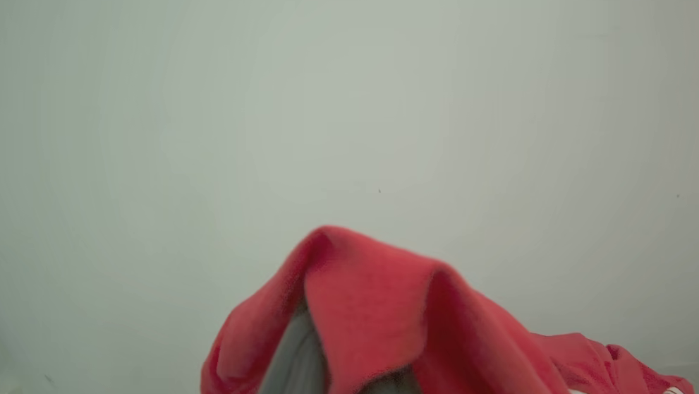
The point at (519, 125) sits 62.2 cm from the camera.
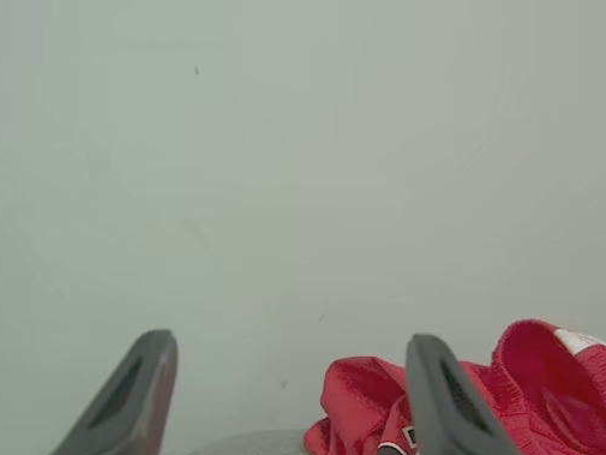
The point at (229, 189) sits 63.3 cm from the camera.
